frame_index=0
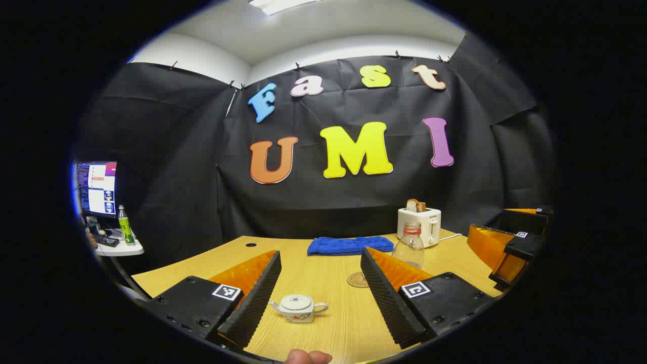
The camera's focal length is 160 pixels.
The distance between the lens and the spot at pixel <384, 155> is 704 mm.
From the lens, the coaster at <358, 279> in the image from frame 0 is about 347 mm away.
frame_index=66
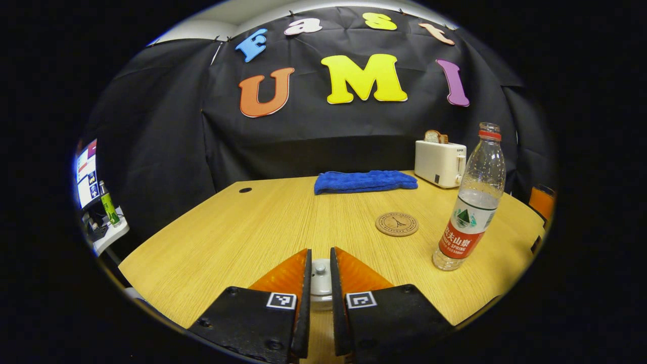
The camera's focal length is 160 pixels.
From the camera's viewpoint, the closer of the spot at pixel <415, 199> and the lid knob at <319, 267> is the lid knob at <319, 267>.
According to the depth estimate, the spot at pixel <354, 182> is 494 mm from the camera.
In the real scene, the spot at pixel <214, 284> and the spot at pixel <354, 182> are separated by 462 mm, point to point.
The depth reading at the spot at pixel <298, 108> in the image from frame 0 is 876 mm.
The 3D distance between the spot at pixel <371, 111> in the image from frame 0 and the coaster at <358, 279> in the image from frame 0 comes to 845 mm.
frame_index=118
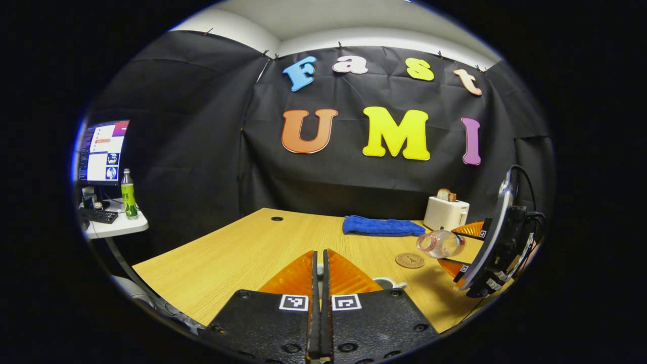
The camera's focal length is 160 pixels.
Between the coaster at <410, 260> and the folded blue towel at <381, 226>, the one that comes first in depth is the coaster.
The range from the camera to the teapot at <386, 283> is 204 mm.
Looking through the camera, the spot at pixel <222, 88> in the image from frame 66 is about 612 mm away.
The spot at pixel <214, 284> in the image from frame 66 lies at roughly 151 mm from the camera.
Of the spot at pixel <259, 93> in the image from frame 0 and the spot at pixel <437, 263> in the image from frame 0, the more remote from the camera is the spot at pixel <259, 93> in the image from frame 0.
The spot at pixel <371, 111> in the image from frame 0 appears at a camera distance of 746 mm.
